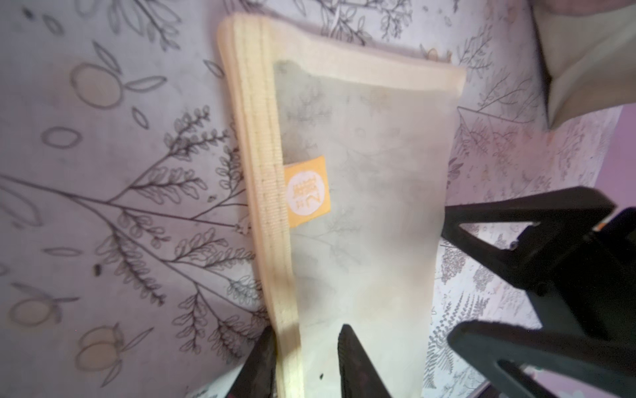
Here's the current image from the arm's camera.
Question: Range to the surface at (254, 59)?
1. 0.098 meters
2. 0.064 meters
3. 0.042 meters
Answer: 2. 0.064 meters

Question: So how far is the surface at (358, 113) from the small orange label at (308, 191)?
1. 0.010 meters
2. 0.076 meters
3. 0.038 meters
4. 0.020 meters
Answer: 3. 0.038 meters

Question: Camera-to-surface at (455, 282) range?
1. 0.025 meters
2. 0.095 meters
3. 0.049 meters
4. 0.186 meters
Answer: 4. 0.186 meters

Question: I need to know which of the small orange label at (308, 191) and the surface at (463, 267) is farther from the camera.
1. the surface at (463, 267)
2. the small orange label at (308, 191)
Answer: 1. the surface at (463, 267)

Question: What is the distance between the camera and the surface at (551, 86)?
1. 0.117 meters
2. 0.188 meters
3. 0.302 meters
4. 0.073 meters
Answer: 2. 0.188 meters

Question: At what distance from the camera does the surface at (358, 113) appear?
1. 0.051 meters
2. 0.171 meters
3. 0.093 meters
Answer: 3. 0.093 meters

